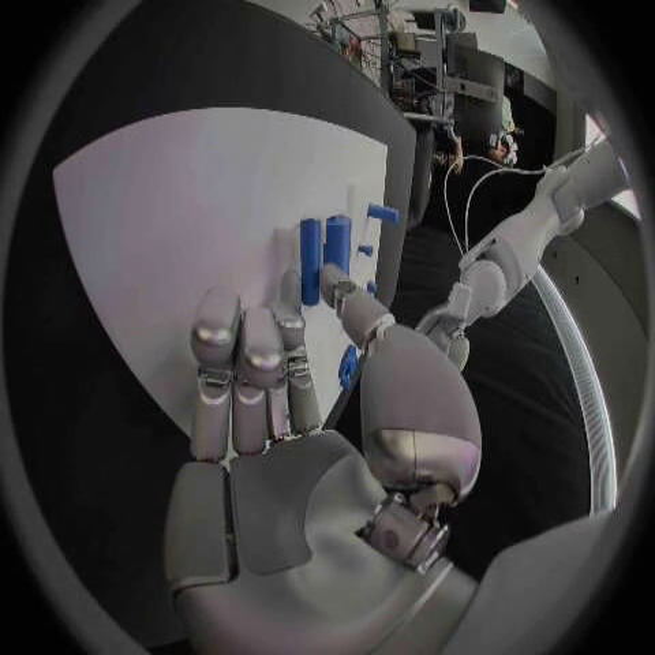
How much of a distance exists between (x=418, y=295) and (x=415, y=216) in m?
0.511

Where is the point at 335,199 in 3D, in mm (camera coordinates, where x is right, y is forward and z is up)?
(12, 168, 102)

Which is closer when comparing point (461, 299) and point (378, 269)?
point (461, 299)

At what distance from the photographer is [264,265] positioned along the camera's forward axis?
122 millimetres

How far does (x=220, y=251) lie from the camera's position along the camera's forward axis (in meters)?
0.091

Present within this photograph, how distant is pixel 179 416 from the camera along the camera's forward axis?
90 mm

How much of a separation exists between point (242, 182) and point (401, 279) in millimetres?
1576

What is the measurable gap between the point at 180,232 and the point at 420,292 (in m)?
1.571

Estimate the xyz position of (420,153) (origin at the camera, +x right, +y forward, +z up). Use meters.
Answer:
(0.695, 0.966, 0.981)

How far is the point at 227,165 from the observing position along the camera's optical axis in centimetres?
7.6

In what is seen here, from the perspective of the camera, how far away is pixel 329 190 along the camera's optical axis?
0.511 ft

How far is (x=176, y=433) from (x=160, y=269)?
87mm

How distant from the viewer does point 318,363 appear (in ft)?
0.821

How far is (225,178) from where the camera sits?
0.256 feet

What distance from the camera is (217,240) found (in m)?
0.087

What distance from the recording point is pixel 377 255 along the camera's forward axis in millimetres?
353

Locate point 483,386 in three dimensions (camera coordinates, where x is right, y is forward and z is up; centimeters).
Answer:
(93.2, 79.8, -28.0)

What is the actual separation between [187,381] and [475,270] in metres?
0.418

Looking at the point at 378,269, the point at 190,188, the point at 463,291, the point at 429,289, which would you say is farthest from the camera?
the point at 429,289

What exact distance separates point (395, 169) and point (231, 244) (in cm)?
38.6

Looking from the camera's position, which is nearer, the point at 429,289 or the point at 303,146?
the point at 303,146

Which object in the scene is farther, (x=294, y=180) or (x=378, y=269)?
(x=378, y=269)

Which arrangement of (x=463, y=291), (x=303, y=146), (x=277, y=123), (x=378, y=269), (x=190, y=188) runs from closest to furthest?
(x=190, y=188), (x=277, y=123), (x=303, y=146), (x=463, y=291), (x=378, y=269)
